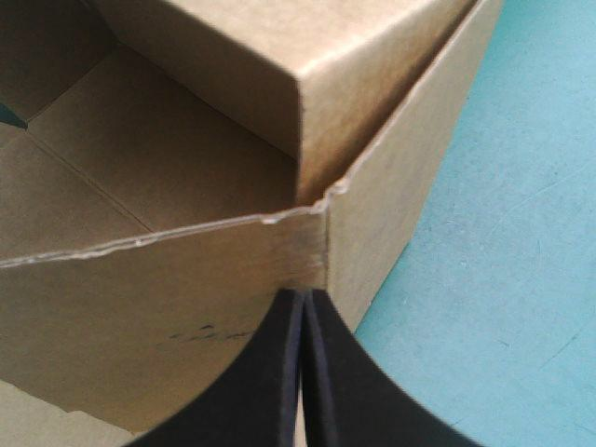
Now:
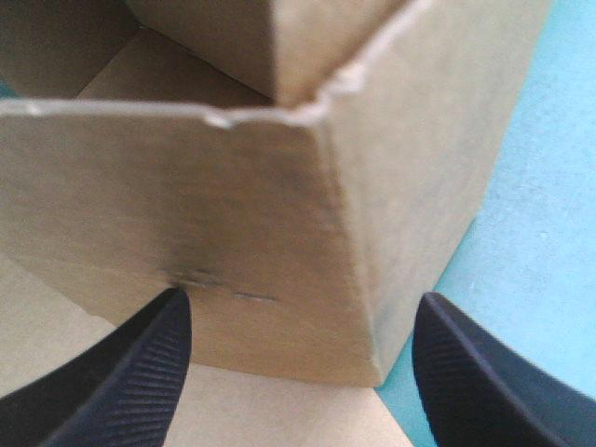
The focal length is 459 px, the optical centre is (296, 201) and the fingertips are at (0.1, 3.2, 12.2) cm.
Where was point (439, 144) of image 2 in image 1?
[384, 204]
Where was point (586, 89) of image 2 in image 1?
[505, 146]
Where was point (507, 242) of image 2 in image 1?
[434, 267]
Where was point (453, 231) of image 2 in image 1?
[390, 256]
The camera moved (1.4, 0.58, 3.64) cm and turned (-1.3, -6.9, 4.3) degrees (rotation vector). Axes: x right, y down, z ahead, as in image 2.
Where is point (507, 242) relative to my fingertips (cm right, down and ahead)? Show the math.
Match in image 1: (434, 267)
Lens distortion: small
Corrected for the turn = (434, 267) rotated by (1.3, 6.9, -4.3) degrees = (501, 246)
Disparity in x = 501 - 507 = -6 px, too small to triangulate
Depth: about 22.8 cm
Right of the camera = (x - centre x) * depth / focal length = (507 - 296) * 22.8 / 459 = 10.5 cm
Down from the camera = (y - centre y) * depth / focal length = (242 - 201) * 22.8 / 459 = 2.0 cm
Offset = (right, down, depth) - fingertips = (10.5, 2.0, 22.8) - (0.1, 3.2, 12.2) = (10.4, -1.2, 10.6) cm
Would the fingertips close on that exact spot? no
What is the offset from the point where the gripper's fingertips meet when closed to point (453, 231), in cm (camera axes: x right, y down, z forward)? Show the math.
Match in image 1: (390, 256)
Lens distortion: small
Corrected for the turn = (390, 256) rotated by (1.3, 6.9, -4.3) degrees = (453, 238)
Disparity in y = 238 - 231 = 7 px, too small to triangulate
Depth: about 18.9 cm
Right of the camera = (x - centre x) * depth / focal length = (453 - 296) * 18.9 / 459 = 6.5 cm
Down from the camera = (y - centre y) * depth / focal length = (231 - 201) * 18.9 / 459 = 1.2 cm
Offset = (right, down, depth) - fingertips = (6.5, 1.2, 18.9) - (0.1, 3.2, 12.2) = (6.4, -2.0, 6.7) cm
Would the fingertips close on that exact spot? no
